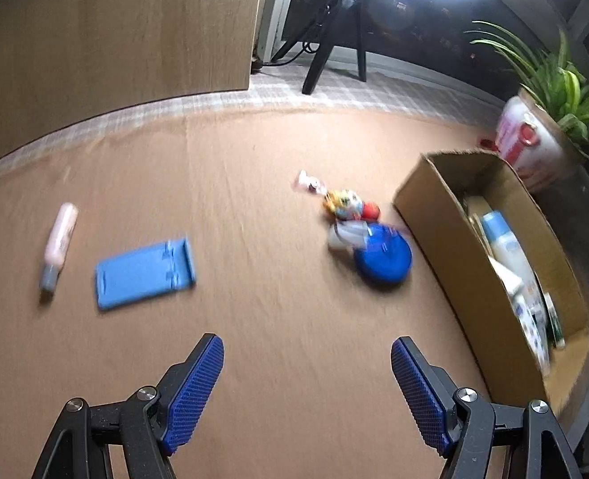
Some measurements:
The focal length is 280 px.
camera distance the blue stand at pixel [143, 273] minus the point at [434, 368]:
0.092 m
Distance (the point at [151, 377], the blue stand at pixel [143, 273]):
0.071 m
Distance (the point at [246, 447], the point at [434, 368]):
0.125 m
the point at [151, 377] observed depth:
0.142 m
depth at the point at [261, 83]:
0.340 m
